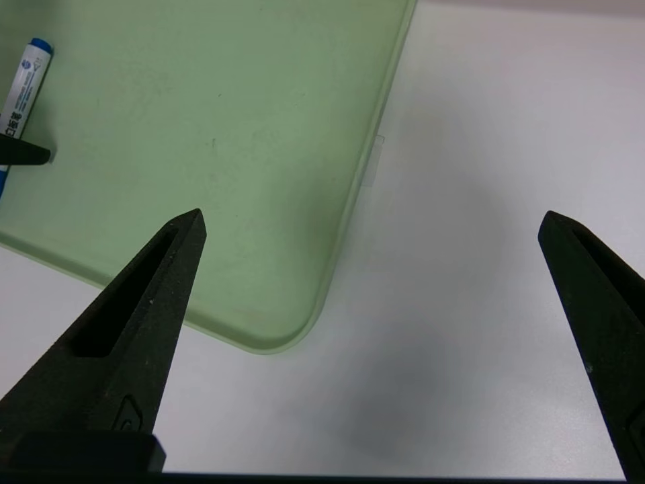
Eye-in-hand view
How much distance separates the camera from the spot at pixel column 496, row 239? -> 8.9 inches.
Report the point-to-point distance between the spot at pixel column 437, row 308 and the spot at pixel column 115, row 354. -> 7.3 inches.
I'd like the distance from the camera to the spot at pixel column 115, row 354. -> 2.9 inches.
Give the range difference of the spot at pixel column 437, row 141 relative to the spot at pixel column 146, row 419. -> 6.4 inches.
